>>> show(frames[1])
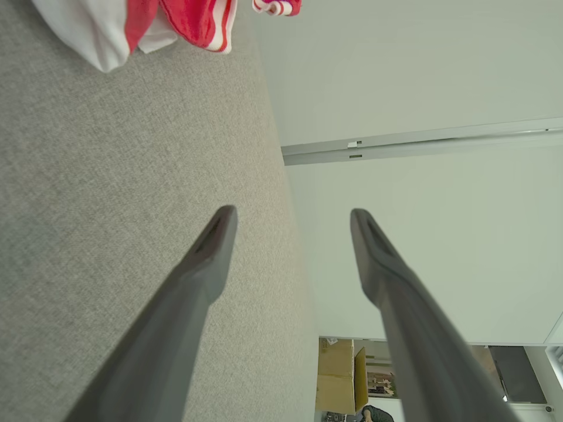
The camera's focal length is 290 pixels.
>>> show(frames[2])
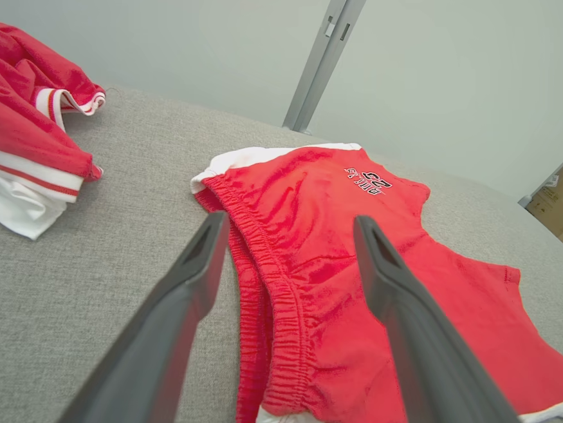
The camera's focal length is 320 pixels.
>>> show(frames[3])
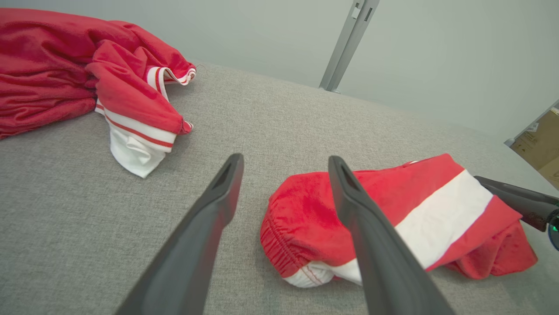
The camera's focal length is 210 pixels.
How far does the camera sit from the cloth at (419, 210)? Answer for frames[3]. approx. 152 mm
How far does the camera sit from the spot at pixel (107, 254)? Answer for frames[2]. approx. 188 mm
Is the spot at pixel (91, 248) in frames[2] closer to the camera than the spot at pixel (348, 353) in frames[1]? yes
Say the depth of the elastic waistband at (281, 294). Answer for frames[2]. approx. 175 mm
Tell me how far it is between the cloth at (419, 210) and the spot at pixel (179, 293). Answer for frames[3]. approx. 162 mm
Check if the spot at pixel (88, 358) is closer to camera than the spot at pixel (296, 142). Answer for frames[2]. yes
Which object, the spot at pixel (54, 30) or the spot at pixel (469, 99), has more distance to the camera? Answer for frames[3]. the spot at pixel (469, 99)
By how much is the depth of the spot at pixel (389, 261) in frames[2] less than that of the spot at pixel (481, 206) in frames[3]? 76 mm
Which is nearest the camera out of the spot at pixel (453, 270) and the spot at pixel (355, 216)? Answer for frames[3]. the spot at pixel (355, 216)
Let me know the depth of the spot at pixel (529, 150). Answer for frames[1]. approx. 664 mm
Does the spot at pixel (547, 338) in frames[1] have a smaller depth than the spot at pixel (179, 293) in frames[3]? no
